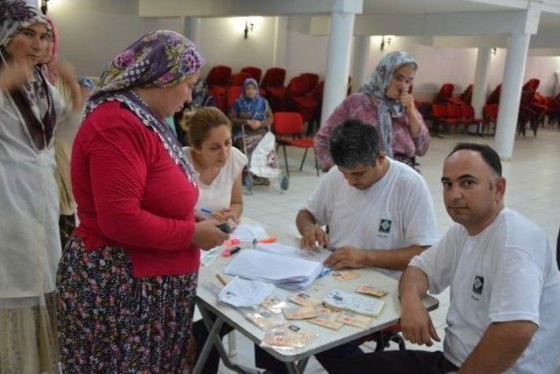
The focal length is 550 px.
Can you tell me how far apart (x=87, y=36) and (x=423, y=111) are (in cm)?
834

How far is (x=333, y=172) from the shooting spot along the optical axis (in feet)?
8.21

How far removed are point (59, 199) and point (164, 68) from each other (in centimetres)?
136

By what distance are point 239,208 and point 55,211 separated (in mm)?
884

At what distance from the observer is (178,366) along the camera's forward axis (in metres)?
1.87

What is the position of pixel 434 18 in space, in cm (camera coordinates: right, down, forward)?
(298, -324, 1058)

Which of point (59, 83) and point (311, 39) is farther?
point (311, 39)

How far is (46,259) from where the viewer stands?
7.40 ft

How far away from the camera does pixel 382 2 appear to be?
9.07 meters

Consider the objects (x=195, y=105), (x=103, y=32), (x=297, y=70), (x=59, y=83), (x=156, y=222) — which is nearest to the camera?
(x=156, y=222)

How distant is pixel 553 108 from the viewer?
1700 cm

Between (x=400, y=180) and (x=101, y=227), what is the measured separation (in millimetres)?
1268

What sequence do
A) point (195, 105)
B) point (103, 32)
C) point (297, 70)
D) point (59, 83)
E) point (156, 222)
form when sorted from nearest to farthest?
point (156, 222) < point (59, 83) < point (195, 105) < point (103, 32) < point (297, 70)

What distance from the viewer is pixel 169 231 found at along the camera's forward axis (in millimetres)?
1546

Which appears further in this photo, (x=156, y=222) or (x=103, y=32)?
(x=103, y=32)

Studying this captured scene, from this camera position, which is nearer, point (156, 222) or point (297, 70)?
point (156, 222)

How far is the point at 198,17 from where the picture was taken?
1069 cm

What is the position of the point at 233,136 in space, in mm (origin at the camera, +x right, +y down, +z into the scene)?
(-593, -642, 6934)

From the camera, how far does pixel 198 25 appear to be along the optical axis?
35.5ft

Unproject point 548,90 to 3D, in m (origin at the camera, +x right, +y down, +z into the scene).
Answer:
(9.26, -3.32, 18.91)

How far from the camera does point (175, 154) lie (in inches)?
64.4

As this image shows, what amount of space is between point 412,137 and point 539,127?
51.6 ft

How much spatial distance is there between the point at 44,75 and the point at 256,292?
130 centimetres
